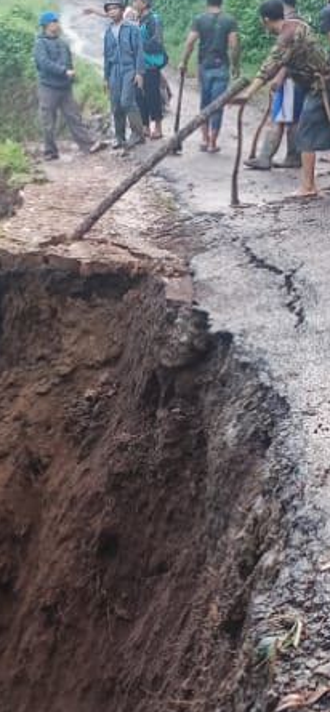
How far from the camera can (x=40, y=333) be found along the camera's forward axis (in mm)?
8395

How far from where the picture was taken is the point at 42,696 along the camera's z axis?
6557 millimetres

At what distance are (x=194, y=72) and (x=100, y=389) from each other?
42.3 feet

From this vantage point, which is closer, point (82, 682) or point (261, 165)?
point (82, 682)

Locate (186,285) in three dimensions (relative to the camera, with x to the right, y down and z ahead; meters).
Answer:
(0.13, -0.42, 7.64)

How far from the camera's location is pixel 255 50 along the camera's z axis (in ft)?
61.8

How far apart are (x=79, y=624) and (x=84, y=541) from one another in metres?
0.46

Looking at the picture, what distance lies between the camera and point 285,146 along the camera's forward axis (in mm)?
12460

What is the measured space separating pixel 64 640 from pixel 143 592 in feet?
1.91

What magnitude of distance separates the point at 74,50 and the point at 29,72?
6.19 m

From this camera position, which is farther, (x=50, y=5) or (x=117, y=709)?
(x=50, y=5)

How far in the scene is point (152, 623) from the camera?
5.89 m

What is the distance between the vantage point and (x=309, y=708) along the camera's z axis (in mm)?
3702

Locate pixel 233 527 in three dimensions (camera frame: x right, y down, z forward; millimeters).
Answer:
(290, 732, 5439)

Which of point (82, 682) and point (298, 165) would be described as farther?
point (298, 165)

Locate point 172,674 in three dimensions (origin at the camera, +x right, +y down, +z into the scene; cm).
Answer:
(3, 130, 515)

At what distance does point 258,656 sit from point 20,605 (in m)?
3.41

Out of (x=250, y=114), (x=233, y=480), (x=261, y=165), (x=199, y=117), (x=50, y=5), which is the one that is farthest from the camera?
(x=50, y=5)

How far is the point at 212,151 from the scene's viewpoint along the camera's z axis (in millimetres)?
12840

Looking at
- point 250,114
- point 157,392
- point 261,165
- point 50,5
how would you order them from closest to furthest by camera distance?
1. point 157,392
2. point 261,165
3. point 250,114
4. point 50,5

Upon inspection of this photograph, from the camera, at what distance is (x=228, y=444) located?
5940 millimetres

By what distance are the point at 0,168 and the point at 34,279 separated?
4.26 metres

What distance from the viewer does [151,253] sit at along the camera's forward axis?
28.3 feet
